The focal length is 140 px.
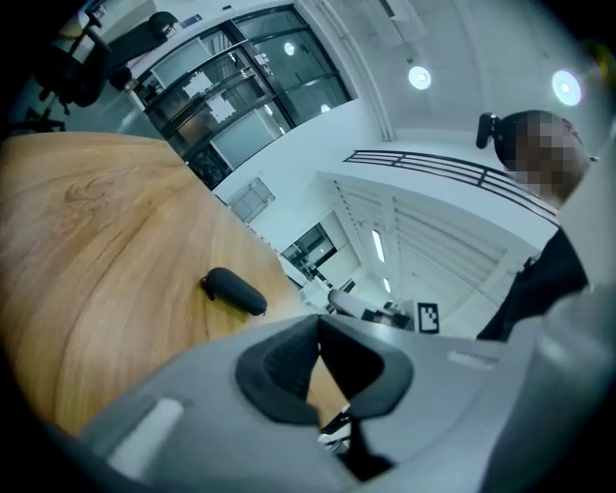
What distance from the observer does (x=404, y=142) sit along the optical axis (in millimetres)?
2756

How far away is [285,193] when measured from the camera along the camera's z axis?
311.1 cm

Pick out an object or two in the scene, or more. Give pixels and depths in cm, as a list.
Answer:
- case (233, 292): 25.2 cm

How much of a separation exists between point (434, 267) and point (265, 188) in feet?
11.86

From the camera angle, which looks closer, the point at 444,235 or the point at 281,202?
the point at 444,235

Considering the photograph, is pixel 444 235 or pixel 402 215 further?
pixel 402 215

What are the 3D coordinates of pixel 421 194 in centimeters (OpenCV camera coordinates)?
(118.3, -55.6, 135.3)

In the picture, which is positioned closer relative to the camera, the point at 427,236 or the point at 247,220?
the point at 427,236

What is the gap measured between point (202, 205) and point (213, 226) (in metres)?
0.12

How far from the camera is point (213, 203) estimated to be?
1.926ft

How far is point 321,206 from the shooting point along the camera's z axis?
365.5 cm

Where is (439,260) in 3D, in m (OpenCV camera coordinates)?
(2.052, 0.271, 1.945)

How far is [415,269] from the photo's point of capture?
2.73 meters

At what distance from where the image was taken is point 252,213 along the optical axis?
114.92 inches

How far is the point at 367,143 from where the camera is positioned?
3.28 m

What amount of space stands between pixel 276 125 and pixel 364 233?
3.52 m

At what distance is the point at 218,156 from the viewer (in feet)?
7.98

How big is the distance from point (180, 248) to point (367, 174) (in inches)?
95.89
